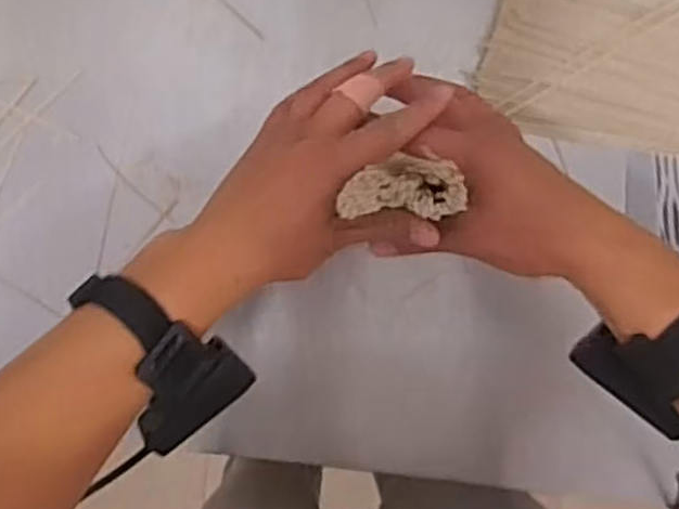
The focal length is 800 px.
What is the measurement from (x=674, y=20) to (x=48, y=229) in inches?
21.90

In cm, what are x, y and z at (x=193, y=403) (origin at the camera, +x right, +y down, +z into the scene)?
(-8.4, 8.3, 46.5)

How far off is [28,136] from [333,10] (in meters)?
0.293

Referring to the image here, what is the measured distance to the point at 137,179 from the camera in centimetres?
68.8

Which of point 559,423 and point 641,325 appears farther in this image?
point 559,423

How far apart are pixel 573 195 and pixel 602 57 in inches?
9.87

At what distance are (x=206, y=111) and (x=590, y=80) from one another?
1.061 feet

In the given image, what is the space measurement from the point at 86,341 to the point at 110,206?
315 millimetres

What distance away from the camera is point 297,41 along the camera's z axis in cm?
68.5

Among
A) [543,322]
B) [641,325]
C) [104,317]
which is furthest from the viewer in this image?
[543,322]

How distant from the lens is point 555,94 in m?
0.687

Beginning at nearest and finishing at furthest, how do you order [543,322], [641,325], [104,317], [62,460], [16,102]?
[62,460], [104,317], [641,325], [16,102], [543,322]

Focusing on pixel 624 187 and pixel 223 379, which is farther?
pixel 624 187

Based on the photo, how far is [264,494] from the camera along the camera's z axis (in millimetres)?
834

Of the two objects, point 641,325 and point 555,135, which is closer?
point 641,325

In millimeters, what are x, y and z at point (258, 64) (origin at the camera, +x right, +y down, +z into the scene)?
(-72, -168, 686)

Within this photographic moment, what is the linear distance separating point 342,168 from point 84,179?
0.313m

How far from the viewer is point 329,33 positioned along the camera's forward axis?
0.684 metres

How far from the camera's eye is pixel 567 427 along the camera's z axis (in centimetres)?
85.3

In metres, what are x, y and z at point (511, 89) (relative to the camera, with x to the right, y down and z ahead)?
(0.142, -0.141, 0.684)

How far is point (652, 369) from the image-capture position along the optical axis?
1.555ft

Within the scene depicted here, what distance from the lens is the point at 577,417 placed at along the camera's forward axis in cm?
84.5

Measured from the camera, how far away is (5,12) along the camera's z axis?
664 mm
